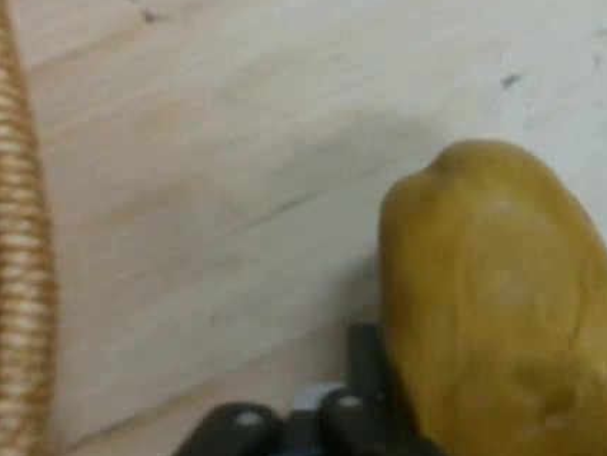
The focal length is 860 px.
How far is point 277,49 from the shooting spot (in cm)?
22.5

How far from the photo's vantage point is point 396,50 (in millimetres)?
224

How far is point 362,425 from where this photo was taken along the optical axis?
0.419 feet

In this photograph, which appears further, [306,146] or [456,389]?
[306,146]

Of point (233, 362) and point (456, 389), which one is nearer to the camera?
point (456, 389)

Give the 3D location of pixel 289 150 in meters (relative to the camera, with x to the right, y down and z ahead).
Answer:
(-0.004, -0.020, 0.221)

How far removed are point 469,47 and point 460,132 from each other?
23 millimetres

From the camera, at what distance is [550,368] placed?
0.460 feet

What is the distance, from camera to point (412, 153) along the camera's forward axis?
0.22 meters

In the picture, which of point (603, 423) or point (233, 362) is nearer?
point (603, 423)

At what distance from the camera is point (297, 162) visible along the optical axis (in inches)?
8.68

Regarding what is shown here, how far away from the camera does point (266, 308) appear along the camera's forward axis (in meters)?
0.21

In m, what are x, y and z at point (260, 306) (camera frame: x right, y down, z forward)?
(-0.011, 0.020, 0.215)

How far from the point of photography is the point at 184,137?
0.22 m

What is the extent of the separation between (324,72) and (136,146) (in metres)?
0.05

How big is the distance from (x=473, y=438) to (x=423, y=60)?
115 millimetres

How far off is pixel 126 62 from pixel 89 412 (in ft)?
0.29

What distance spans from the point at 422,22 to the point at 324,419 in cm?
12.7

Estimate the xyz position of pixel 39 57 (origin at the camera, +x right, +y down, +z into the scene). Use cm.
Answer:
(-6.8, -4.4, 22.6)

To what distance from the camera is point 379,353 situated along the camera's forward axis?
15.9 centimetres
